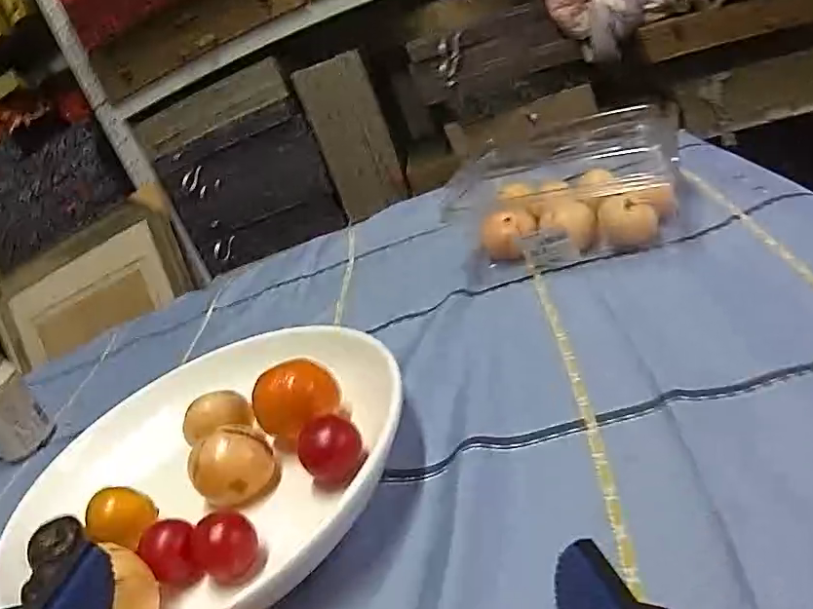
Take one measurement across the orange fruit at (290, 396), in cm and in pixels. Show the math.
Actual span ≈ 4.5 cm
Edges: (256, 419), (329, 372)
Span in the image = √((329 - 256)² + (419 - 372)²) = 87 px
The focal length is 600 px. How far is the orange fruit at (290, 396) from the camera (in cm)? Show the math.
Depth = focal length · actual span / span in the image = 600 · 4.5 / 87 = 31.0 cm
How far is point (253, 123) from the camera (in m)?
1.288
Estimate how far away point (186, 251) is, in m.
1.457
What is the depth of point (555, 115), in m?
1.154
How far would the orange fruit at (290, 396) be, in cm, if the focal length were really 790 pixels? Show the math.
Depth = focal length · actual span / span in the image = 790 · 4.5 / 87 = 40.9 cm
